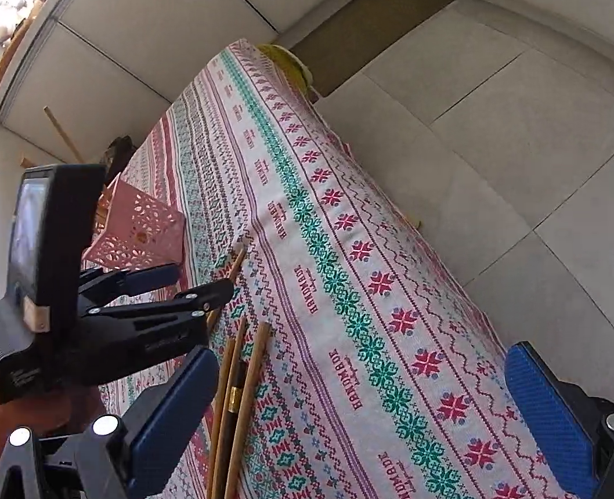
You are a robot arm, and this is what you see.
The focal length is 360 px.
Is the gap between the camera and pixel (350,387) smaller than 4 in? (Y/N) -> N
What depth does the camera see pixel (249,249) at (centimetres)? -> Roughly 30.0 cm from the viewpoint.
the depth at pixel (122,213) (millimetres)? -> 328 mm from the camera.
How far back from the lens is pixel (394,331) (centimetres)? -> I'd estimate 19.2 cm.
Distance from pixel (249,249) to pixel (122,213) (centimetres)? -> Roughly 14.7 cm.
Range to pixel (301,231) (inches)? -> Around 10.6 in.
